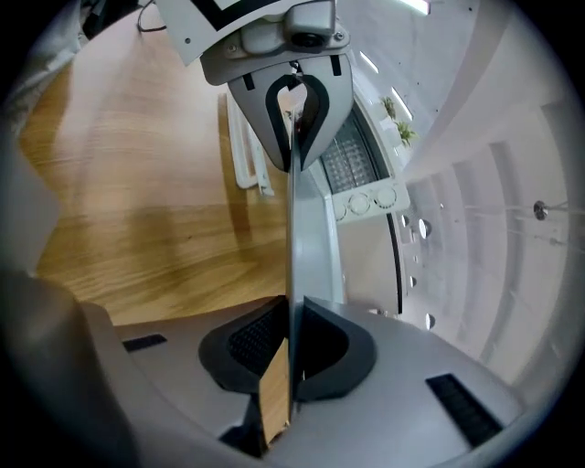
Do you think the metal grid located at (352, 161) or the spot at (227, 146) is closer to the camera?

spot at (227, 146)

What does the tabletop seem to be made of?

The tabletop seems to be made of wood.

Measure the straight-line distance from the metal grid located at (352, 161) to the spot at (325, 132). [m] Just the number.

0.516

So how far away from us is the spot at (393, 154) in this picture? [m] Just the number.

0.257

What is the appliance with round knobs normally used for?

Heating or cooking food

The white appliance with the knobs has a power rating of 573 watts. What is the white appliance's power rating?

573 watts

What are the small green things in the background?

They look like small plants.

